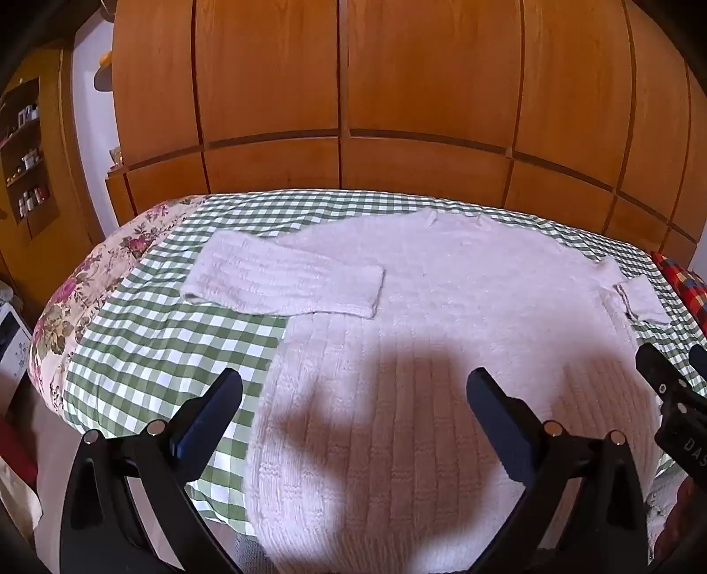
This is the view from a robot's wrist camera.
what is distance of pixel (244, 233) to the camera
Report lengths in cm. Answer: I'd estimate 34.4 cm.
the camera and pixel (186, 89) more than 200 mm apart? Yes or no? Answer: yes
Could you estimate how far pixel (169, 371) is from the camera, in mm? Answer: It's 216 mm away.
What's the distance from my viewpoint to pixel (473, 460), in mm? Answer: It's 156 mm away.
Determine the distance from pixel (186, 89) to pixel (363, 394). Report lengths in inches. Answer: It's about 30.9 in.
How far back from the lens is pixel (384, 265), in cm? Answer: The camera is 34.5 cm from pixel (384, 265).
